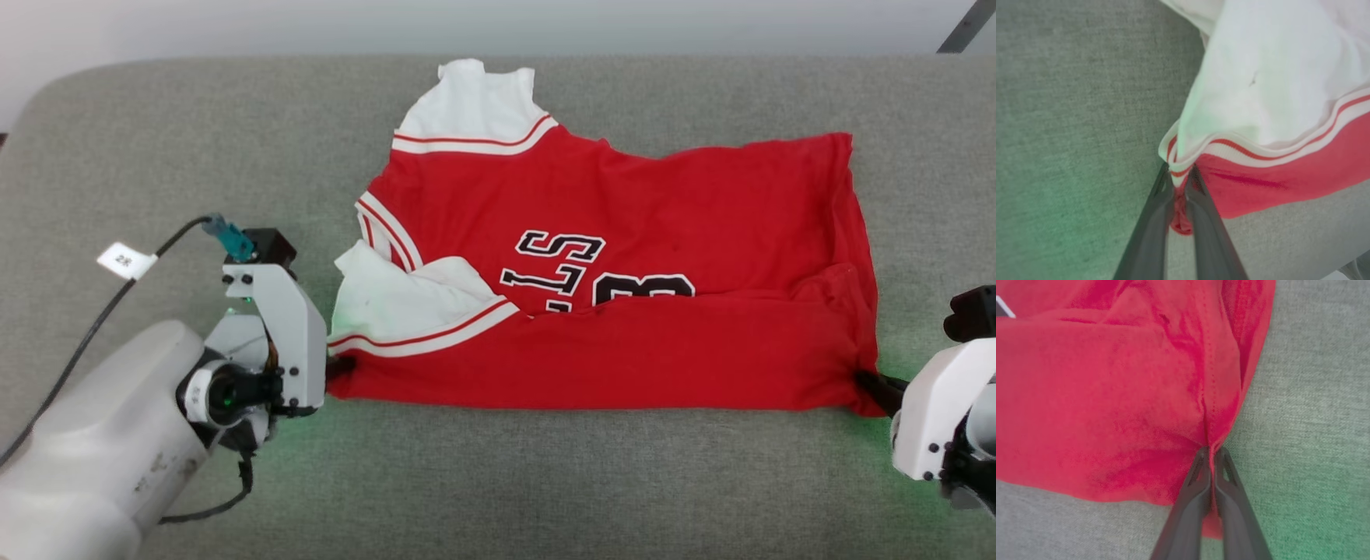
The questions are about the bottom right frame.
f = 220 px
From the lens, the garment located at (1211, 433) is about 9 centimeters away.
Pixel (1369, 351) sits 8 centimeters from the camera.
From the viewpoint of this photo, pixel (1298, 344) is 9 centimeters away.
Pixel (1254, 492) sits 9 centimeters from the camera.
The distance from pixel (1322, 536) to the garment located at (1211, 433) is 6 centimeters.
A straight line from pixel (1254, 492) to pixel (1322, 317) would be 8 centimeters long.
